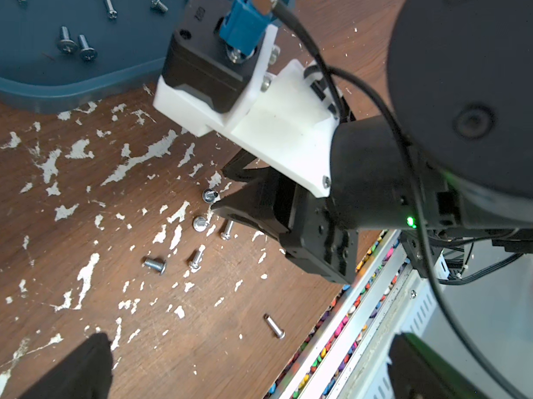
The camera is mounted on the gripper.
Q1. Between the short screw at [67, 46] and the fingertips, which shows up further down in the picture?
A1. the fingertips

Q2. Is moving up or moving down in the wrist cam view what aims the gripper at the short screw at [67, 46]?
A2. up

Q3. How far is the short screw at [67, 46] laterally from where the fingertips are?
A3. left 0.124 m

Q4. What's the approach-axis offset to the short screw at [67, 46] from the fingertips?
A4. around 0.159 m

